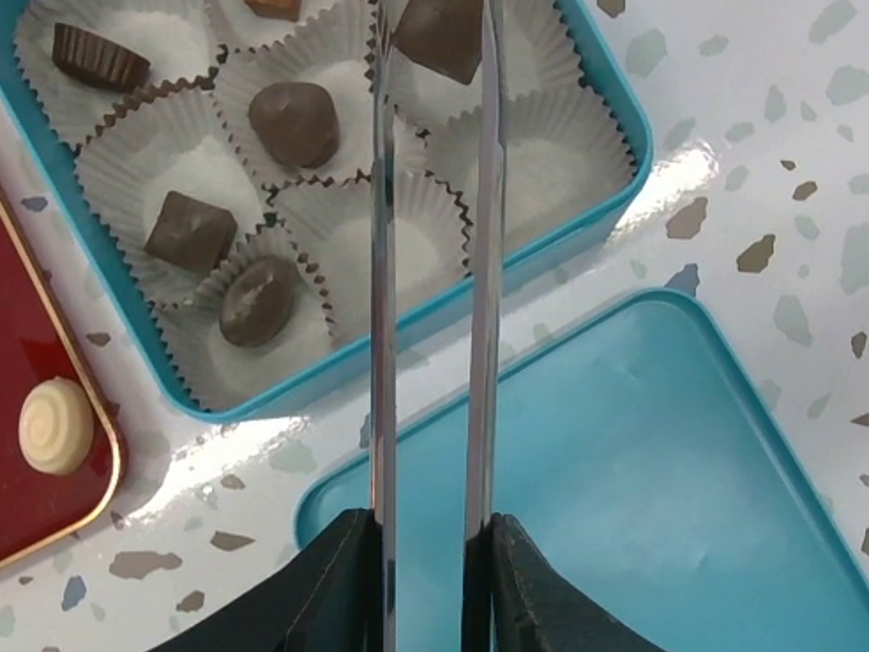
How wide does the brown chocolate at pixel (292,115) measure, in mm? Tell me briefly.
To fit around the brown chocolate at pixel (292,115), the fingers should spread 33 millimetres.

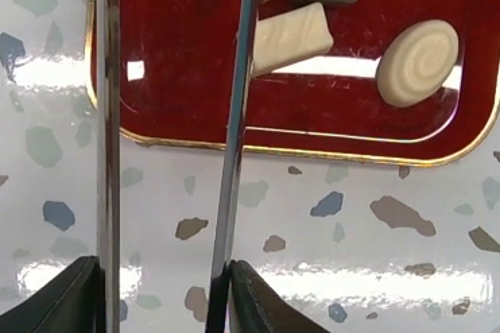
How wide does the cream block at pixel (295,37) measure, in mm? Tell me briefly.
To fit around the cream block at pixel (295,37), the fingers should spread 19 millimetres.

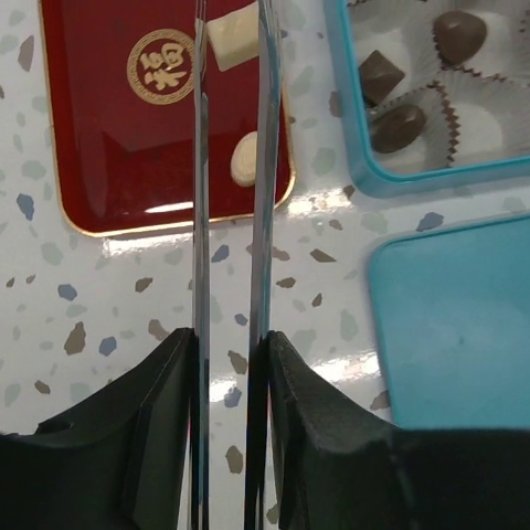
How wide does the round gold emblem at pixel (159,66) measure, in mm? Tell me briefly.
To fit around the round gold emblem at pixel (159,66), the fingers should spread 48 millimetres.

